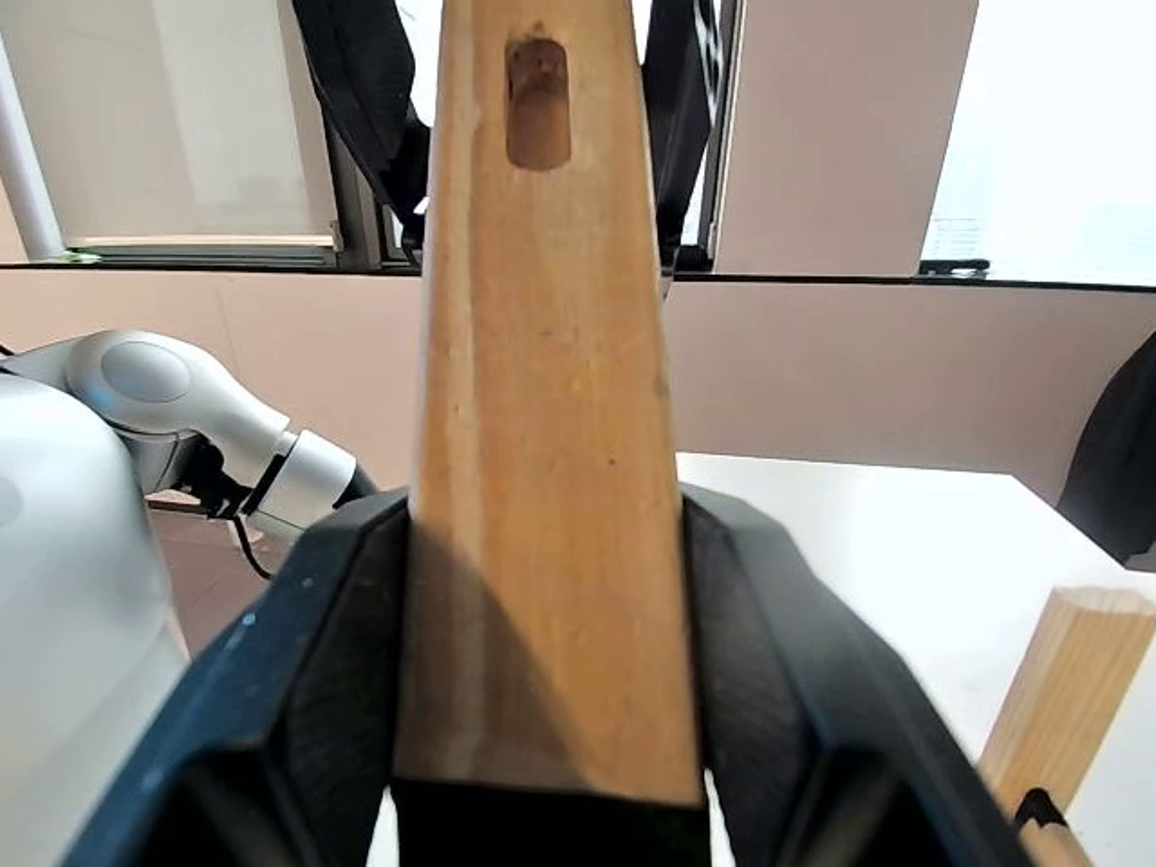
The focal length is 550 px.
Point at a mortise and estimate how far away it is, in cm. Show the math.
Pixel: (535, 73)
Edges: (508, 104), (568, 104)
Apparent span = 568 − 508 = 60 px
True span ≈ 1.2 cm
Depth = focal length × true span / apparent span = 550 × 1.2 / 60 = 11.0 cm
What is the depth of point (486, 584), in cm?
7.9
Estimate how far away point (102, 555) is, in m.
0.272
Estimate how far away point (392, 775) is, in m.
0.073
